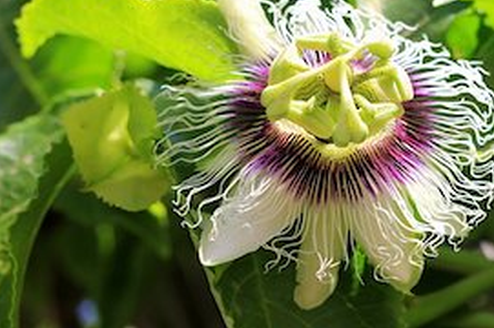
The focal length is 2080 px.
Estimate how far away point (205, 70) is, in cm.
39.6
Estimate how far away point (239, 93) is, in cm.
39.7
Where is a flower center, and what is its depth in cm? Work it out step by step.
Position in the image: (336, 88)
Edges: (268, 86), (412, 90)
Apparent size = sqrt((412 - 268)**2 + (90 - 86)**2) = 144 px
Real size ~ 2.7 cm
Distance = focal length * real size / apparent size = 2080 * 2.7 / 144 = 39.0 cm
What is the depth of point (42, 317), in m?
0.596
